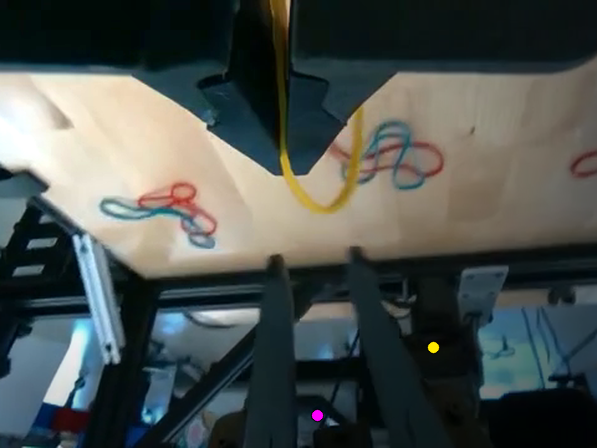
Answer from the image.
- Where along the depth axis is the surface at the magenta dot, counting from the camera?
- That's 78.9 centimetres.
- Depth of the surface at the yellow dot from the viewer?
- Close to 40.3 centimetres.
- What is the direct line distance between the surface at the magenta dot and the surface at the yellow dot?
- Close to 46.9 centimetres.
